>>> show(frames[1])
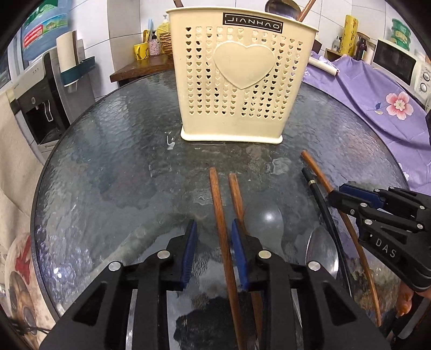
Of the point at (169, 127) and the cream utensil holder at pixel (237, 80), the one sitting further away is the point at (169, 127).
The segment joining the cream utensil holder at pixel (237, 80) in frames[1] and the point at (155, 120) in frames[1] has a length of 150 mm.
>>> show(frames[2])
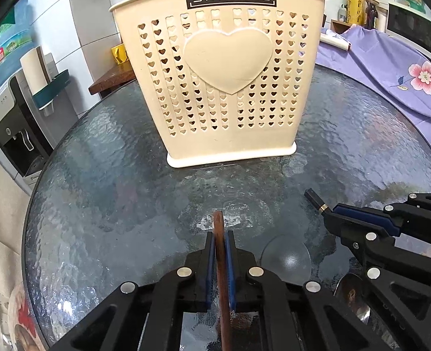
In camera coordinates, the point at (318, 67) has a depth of 401 mm.
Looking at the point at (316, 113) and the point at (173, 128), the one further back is the point at (316, 113).
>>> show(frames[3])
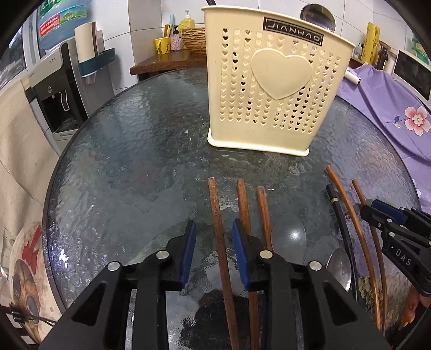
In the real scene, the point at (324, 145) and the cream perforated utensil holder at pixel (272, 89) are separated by 148 mm, point to point.
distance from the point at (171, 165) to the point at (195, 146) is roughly 40 mm
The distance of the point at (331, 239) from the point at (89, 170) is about 295 mm.
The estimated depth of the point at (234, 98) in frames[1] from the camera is 155 mm.
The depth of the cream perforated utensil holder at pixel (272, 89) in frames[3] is 128 mm.
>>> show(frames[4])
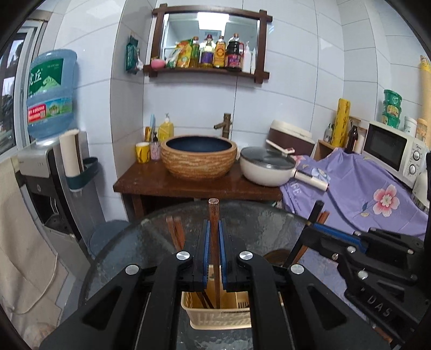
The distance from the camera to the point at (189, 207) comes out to 591 mm.
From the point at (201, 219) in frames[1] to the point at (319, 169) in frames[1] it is 149 mm.
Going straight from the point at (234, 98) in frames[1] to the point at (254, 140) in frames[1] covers 63 mm.
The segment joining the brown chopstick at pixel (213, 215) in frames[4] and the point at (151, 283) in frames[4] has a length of 79 mm.
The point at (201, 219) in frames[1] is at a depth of 137 mm.
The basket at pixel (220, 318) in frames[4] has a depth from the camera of 172 mm.
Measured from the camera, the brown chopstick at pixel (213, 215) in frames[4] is 134 mm away.
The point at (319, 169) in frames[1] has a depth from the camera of 170 mm.
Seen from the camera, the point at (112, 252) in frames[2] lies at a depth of 128 mm.
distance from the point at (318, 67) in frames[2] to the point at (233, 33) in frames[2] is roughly 479 mm
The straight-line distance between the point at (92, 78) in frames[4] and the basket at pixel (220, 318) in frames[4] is 917 mm.
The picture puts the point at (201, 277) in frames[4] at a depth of 68 mm.
